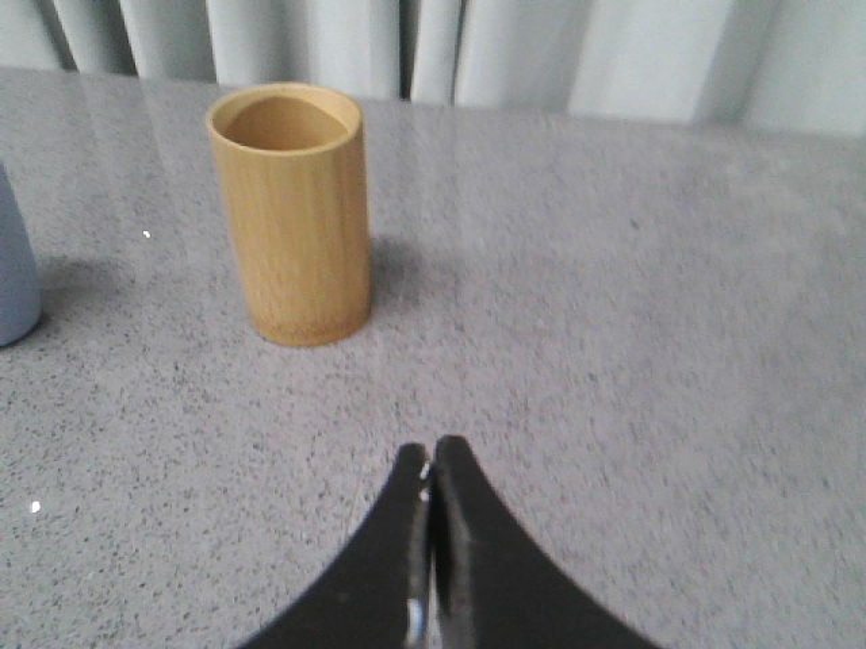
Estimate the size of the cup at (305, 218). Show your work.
True span ≈ 14.9 cm
Opposite edges: (277, 85), (331, 341)
Span in the image = √((331 - 277)² + (341 - 85)²) = 262 px
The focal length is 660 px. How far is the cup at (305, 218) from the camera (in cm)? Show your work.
Distance from the camera = focal length · true span / span in the image = 660 · 14.9 / 262 = 37.5 cm
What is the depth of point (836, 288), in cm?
46.7
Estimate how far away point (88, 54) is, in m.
0.687
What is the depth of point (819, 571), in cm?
30.5
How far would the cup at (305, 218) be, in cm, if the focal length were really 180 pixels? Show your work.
Distance from the camera = focal length · true span / span in the image = 180 · 14.9 / 262 = 10.2 cm
